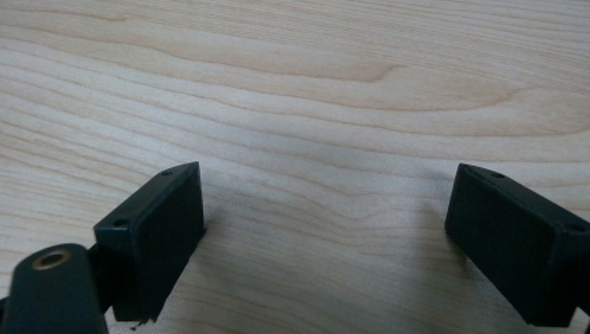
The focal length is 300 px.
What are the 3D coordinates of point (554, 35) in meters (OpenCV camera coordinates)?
(0.123, -0.062, 0.142)

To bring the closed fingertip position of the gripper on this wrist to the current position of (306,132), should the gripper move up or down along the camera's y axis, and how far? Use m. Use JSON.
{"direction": "up", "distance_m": 0.020}

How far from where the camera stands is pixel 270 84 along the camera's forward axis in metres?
0.130

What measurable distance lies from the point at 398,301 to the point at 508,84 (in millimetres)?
105

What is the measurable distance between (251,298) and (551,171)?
115 mm

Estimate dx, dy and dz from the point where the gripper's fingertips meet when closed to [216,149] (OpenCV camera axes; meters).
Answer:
(-0.038, -0.013, 0.003)

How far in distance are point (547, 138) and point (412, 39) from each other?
70mm

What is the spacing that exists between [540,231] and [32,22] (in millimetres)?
218

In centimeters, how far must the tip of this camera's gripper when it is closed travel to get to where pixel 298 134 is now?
2.1

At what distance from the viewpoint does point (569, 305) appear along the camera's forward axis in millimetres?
62

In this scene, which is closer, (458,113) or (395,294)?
(395,294)

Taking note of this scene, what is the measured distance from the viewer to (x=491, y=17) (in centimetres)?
14.9

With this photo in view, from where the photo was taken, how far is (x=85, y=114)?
0.123 m

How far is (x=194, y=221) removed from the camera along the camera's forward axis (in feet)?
0.275

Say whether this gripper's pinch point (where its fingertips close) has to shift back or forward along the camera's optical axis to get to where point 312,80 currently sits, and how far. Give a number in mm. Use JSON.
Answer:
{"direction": "forward", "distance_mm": 18}

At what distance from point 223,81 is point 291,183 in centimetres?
5.7

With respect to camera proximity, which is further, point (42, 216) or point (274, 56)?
point (274, 56)

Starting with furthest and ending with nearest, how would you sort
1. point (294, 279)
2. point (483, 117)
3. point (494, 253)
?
point (483, 117)
point (294, 279)
point (494, 253)

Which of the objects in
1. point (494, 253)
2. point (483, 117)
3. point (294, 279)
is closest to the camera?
point (494, 253)

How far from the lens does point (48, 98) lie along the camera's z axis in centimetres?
12.7

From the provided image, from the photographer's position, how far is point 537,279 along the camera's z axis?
2.45 inches

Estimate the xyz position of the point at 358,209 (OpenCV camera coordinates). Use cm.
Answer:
(2.2, 1.5, 10.3)

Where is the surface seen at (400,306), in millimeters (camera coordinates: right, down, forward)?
(31, 41, 89)

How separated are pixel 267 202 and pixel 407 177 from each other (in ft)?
0.166

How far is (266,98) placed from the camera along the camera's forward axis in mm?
126

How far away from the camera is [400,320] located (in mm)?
87

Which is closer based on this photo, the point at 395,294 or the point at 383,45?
the point at 395,294
